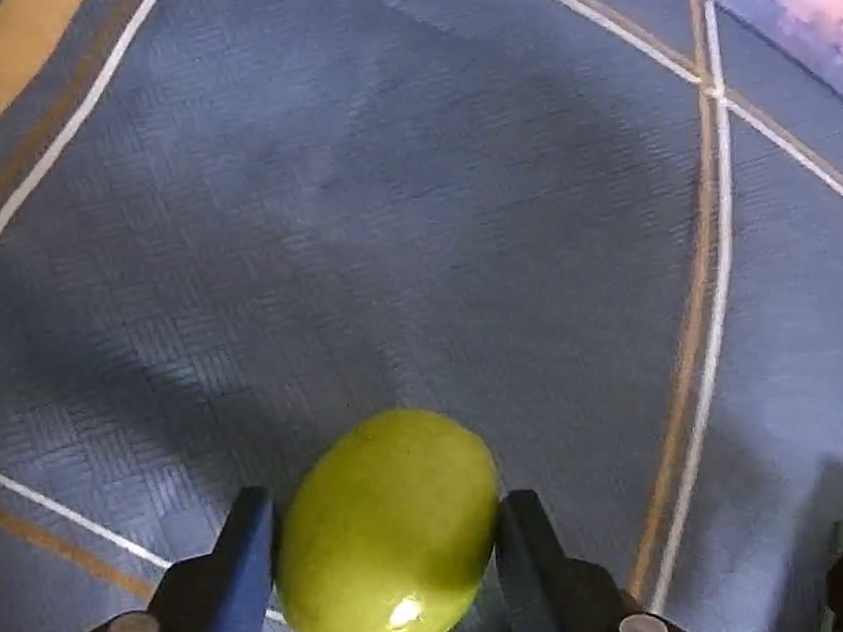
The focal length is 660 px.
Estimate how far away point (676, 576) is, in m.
0.169
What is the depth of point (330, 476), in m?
0.111
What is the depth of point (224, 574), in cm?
8.5
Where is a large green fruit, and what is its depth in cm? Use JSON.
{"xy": [389, 526], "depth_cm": 10.4}
